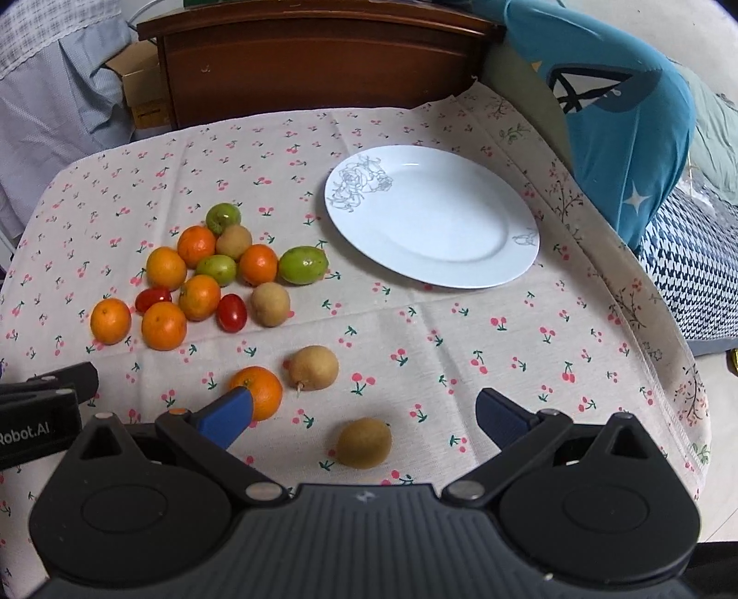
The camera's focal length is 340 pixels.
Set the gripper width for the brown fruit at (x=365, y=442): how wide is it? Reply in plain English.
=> Measured across, the brown fruit at (x=365, y=442) comes to 0.029 metres.
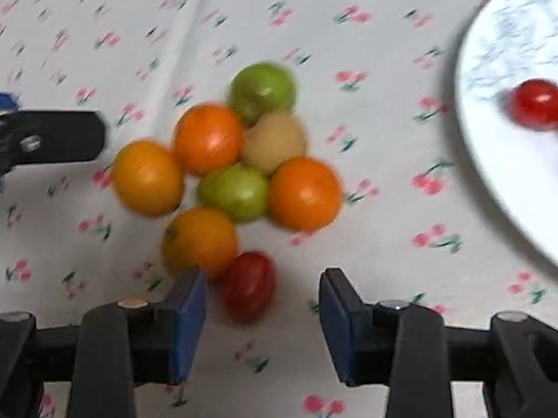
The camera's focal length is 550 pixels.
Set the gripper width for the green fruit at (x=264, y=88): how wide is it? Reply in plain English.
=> Measured across, the green fruit at (x=264, y=88) comes to 0.031 metres.
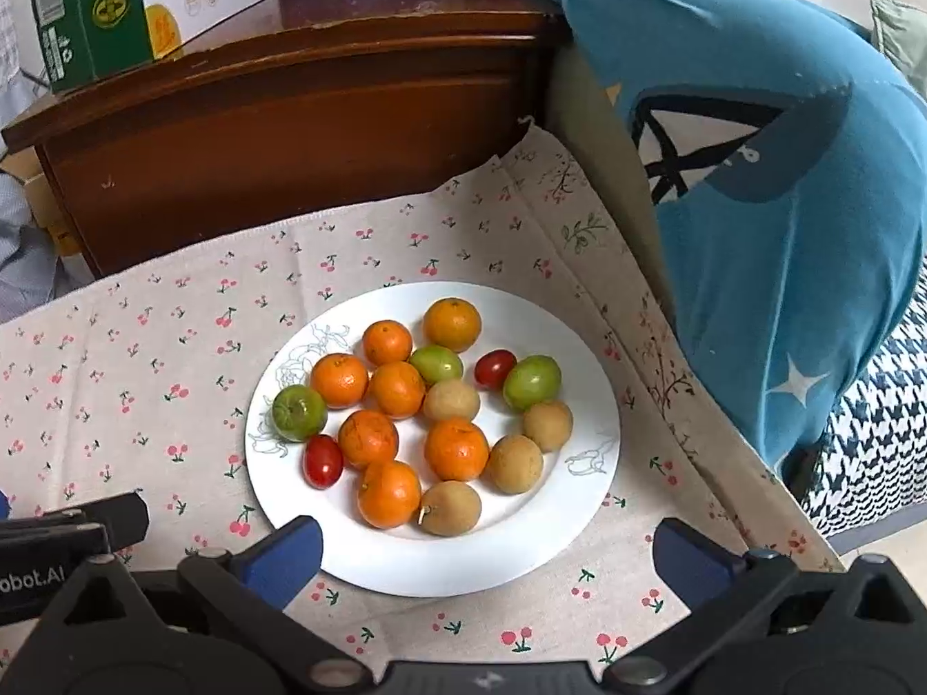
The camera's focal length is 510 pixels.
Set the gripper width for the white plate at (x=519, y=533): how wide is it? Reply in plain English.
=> Measured across, the white plate at (x=519, y=533) comes to 0.204 metres.
